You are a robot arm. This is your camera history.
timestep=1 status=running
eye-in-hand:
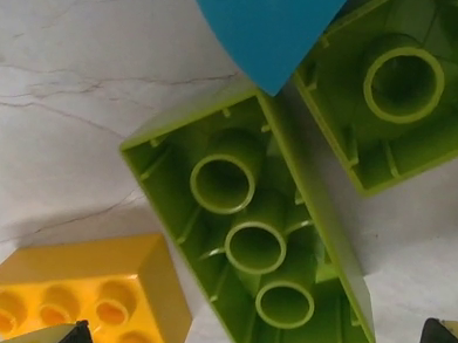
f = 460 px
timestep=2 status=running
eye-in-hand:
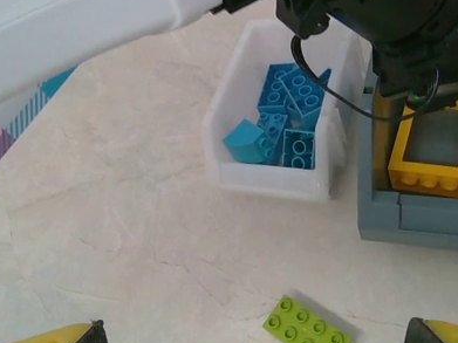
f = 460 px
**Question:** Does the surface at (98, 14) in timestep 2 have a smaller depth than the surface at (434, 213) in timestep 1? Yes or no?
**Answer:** no

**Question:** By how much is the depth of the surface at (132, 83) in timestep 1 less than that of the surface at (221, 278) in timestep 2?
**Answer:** 31.0 centimetres

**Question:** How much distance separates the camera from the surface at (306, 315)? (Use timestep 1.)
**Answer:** ~10.3 centimetres

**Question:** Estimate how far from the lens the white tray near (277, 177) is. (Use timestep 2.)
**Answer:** ~40.8 centimetres

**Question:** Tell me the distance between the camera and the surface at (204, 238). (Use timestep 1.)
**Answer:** ~10.7 centimetres

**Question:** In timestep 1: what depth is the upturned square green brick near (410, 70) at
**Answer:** ~8.7 centimetres

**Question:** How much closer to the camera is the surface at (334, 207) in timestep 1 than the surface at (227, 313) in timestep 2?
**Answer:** 28.7 centimetres

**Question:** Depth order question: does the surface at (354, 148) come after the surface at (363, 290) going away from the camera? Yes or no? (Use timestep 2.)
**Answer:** yes

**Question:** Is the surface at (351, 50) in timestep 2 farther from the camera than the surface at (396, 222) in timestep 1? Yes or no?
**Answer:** yes

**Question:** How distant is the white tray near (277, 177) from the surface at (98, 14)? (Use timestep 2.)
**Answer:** ~27.9 centimetres

